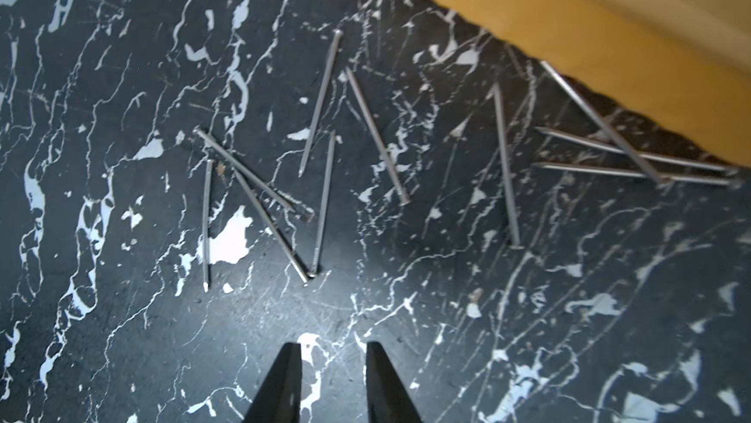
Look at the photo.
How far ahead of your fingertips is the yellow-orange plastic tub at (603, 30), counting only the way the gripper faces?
Still 0.044m.
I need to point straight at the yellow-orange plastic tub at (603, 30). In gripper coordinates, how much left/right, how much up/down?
Go 0.087m right and 0.089m up.
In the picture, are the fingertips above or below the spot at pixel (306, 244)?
The fingertips appear below the spot at pixel (306, 244) in the picture.
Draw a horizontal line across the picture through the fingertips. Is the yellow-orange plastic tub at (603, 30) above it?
Yes.
